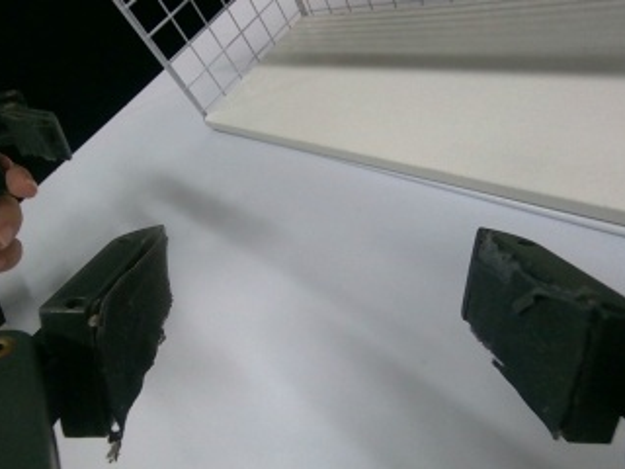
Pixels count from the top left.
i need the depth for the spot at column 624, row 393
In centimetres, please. Maybe 7.1 cm.
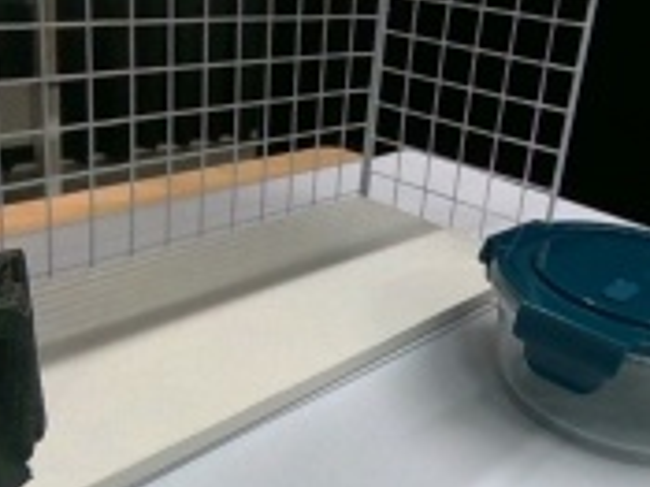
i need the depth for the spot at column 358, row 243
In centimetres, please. Maybe 52.1 cm.
